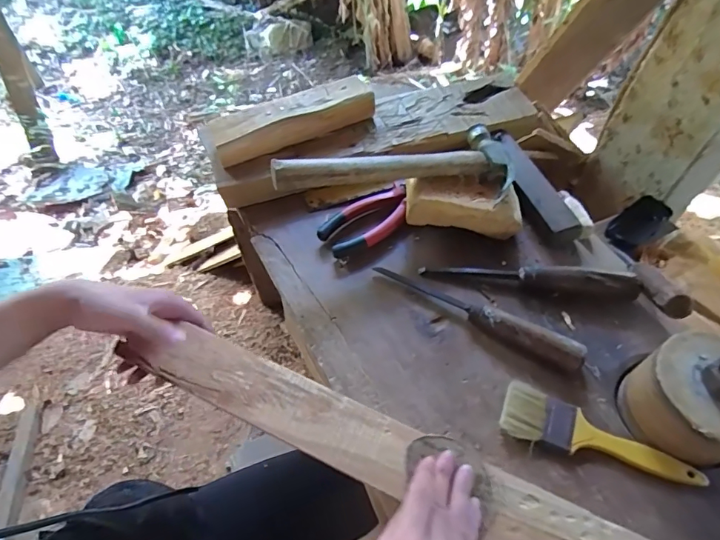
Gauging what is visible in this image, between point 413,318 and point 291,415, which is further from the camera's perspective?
point 413,318

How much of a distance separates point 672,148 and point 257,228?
0.61 metres

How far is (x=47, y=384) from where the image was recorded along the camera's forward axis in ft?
4.38

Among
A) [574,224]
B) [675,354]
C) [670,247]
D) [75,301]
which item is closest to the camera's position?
[675,354]

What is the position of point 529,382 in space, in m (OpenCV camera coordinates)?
(0.169, 0.112, 0.455)

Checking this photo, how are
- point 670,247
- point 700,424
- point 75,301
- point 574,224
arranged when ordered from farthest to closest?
point 670,247 > point 574,224 > point 75,301 > point 700,424

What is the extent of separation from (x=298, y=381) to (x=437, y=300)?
0.572ft

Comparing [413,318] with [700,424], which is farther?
[413,318]

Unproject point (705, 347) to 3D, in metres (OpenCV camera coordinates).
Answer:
(0.308, 0.069, 0.404)

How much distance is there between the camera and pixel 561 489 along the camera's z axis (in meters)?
0.40

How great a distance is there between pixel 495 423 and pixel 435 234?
23.7 cm

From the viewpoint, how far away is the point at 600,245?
583 millimetres

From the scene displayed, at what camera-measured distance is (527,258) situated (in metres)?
0.56

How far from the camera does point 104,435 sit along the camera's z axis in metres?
1.19

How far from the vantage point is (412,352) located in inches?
19.13

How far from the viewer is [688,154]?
2.133 feet

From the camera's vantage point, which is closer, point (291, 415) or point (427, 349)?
point (291, 415)

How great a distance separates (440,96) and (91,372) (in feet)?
4.09

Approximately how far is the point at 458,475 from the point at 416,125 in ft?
1.48

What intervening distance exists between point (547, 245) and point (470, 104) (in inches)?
9.58

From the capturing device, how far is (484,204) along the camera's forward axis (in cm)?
54.2

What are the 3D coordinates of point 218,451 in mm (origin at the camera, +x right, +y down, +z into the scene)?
(-355, 456, 1164)

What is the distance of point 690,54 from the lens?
60.5 cm
